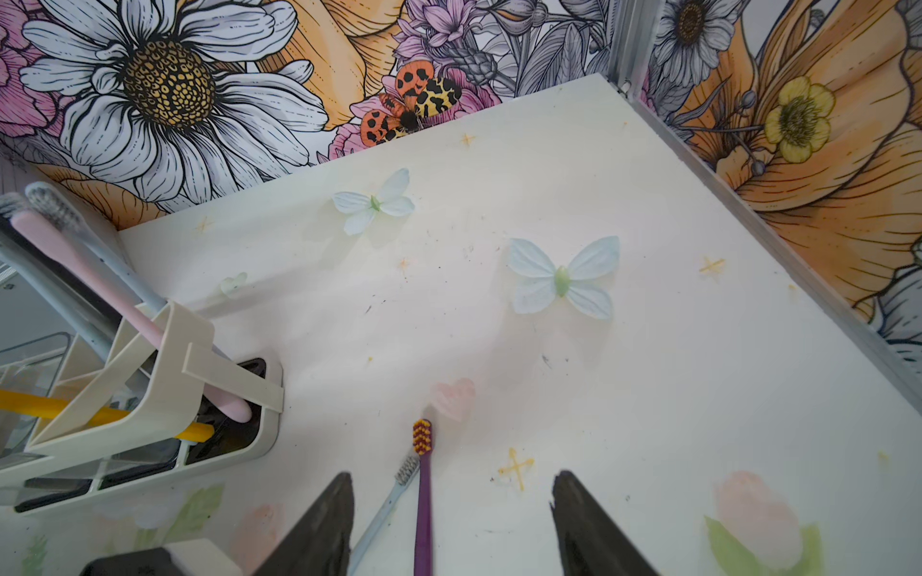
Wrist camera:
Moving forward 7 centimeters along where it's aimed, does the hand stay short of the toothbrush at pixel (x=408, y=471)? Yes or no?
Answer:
Yes.
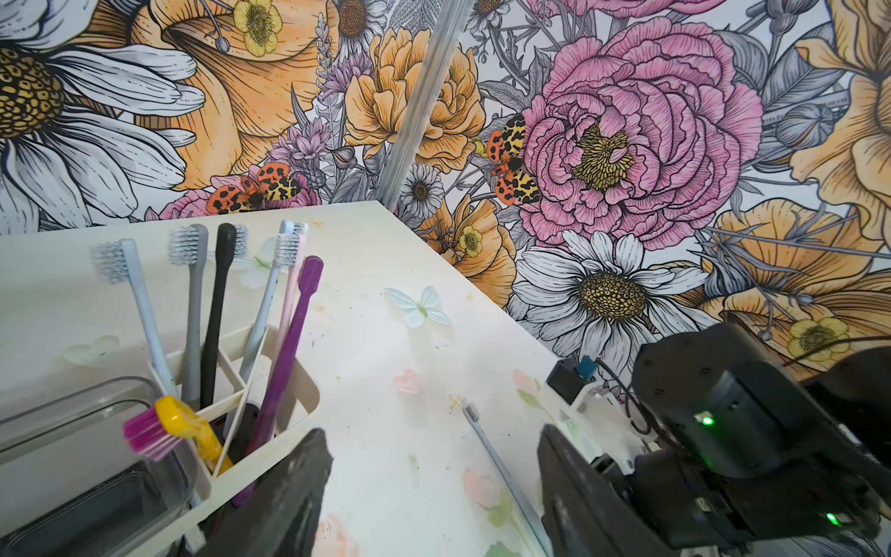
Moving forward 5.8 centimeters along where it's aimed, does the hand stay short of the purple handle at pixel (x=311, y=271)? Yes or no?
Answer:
Yes.
